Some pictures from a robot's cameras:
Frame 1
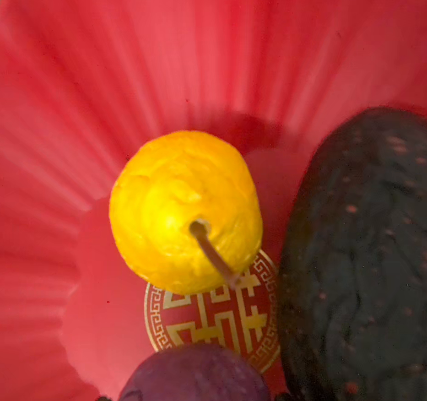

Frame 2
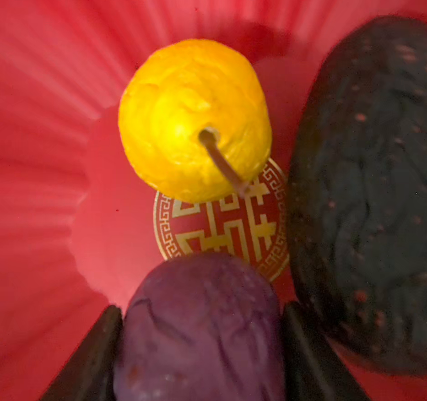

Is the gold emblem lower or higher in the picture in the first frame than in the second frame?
lower
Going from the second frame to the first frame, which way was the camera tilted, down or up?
up
